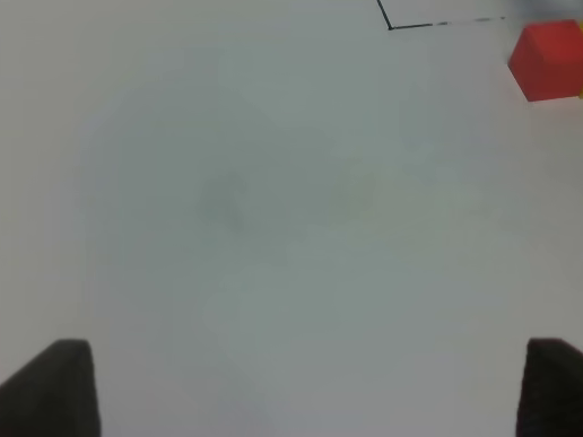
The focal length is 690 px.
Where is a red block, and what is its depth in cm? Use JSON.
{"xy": [553, 61], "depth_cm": 47.7}
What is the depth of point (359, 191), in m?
0.442
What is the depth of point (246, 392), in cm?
36.1
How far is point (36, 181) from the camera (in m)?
0.438
